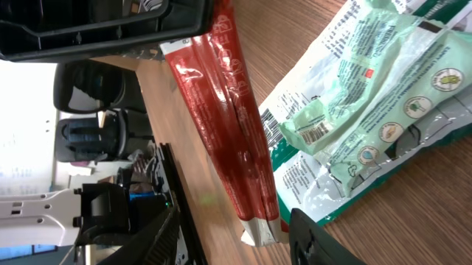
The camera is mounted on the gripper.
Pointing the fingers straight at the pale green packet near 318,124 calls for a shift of 6.5 cm right and 0.0 cm up.
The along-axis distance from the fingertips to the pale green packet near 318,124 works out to 9.7 cm.
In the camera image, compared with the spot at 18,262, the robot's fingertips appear higher.
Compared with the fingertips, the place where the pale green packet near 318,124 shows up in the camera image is higher.
